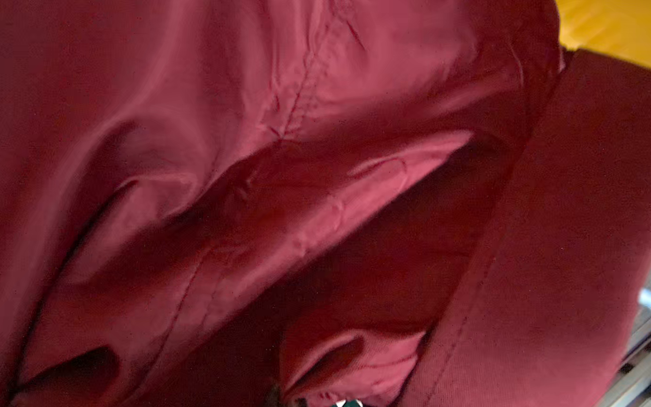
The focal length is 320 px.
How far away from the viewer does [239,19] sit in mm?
119

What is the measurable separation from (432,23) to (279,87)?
0.071 m

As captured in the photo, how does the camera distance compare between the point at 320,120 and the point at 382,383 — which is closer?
the point at 382,383

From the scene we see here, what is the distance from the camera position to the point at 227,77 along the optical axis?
11.9 cm

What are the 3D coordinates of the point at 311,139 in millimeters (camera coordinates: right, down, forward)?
(-7, -23, 128)

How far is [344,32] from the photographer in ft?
0.436

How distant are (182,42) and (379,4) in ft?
0.263

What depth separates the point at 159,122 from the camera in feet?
0.365

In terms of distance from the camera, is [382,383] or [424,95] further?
[424,95]

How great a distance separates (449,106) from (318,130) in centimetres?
5.2

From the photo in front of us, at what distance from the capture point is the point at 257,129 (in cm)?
12.4

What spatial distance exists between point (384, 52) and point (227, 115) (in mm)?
68

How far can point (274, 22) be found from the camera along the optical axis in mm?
123

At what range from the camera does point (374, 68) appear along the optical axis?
0.444ft

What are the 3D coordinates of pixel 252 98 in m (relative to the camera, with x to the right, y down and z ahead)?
(-0.029, -0.038, 0.123)

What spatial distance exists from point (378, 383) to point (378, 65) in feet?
0.364

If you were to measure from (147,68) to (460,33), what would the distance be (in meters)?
0.127

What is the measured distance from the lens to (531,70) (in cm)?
14.2

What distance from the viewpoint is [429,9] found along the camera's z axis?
145 mm

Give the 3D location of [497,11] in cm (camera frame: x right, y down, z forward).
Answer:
(7.2, -7.7, 15.1)
